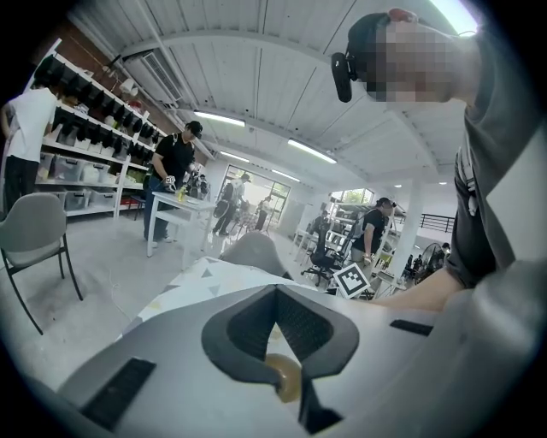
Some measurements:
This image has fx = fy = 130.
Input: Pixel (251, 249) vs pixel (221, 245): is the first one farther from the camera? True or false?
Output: false
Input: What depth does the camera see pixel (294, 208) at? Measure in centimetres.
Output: 447cm
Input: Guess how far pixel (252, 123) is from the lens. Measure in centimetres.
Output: 255cm
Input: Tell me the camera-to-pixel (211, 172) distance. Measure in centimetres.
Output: 468cm
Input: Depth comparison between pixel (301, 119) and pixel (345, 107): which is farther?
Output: pixel (301, 119)
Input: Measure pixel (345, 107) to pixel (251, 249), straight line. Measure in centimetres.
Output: 239cm
